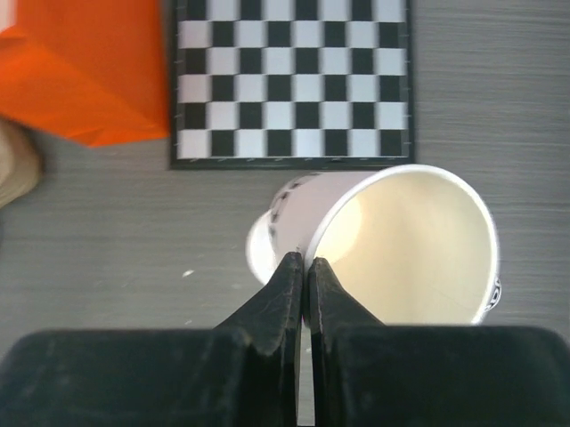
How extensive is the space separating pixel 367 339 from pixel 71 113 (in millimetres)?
441

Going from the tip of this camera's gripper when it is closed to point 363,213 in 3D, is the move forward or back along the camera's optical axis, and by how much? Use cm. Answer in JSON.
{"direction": "forward", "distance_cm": 7.1}

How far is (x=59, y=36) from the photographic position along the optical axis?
11.63 inches

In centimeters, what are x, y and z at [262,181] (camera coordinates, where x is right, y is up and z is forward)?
(-2.9, 4.3, 51.2)

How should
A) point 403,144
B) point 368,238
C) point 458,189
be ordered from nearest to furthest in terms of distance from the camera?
point 458,189, point 368,238, point 403,144

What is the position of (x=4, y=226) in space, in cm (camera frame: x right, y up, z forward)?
(-36.2, -1.7, 52.4)

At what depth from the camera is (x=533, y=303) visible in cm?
48.6

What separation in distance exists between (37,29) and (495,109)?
0.51m

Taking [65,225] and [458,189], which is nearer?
[458,189]

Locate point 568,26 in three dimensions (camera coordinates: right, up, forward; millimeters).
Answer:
(394, 261, 503)

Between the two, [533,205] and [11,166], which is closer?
[11,166]

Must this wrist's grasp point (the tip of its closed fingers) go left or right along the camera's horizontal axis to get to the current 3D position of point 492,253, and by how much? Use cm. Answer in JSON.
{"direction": "right", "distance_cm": 7.9}

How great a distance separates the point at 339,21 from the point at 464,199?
42.3cm

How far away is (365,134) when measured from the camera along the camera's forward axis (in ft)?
1.60

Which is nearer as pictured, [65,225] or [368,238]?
[368,238]

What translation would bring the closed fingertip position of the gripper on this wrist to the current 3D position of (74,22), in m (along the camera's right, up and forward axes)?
(-0.172, 0.169, 0.164)

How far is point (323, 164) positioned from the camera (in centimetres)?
49.0

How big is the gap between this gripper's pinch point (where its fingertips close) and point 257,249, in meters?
0.36

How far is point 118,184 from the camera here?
520 mm

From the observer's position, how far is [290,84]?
19.58 inches

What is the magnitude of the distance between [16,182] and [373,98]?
436 millimetres

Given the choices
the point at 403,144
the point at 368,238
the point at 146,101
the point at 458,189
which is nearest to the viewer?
the point at 458,189

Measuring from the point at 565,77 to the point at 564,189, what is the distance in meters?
0.15

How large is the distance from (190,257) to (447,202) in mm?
401

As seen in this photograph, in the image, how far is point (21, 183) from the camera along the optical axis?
1.531 ft

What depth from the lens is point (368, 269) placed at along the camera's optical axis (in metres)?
0.22

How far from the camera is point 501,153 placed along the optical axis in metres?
0.50
